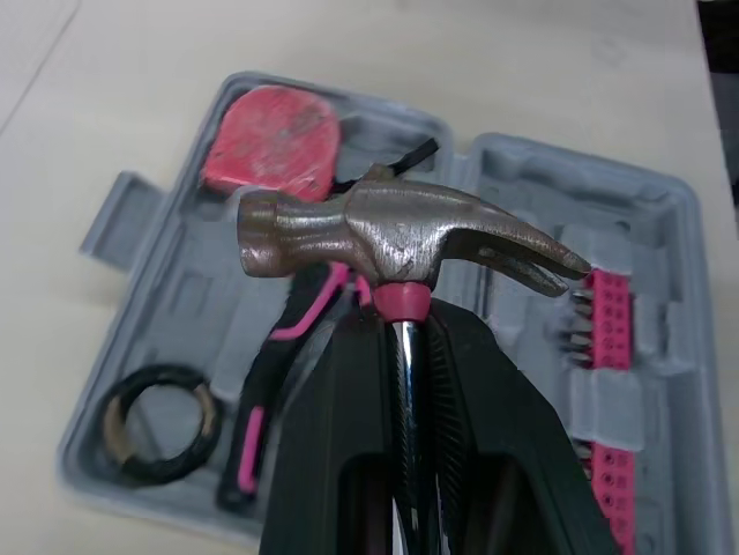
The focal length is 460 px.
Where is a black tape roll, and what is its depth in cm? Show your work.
Pixel: (163, 471)
Edge pixels: (110, 455), (209, 391)
Size in pixels = √((209 − 110)² + (455 − 391)²) = 118 px
Actual size ≈ 4.4 cm
Distance from the camera = focal length × actual size / size in pixels = 460 × 4.4 / 118 = 17.2 cm
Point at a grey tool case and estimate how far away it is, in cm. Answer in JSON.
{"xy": [191, 311], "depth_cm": 19.5}
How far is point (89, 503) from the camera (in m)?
0.168
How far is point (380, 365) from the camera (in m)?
0.072
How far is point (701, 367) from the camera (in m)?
0.181
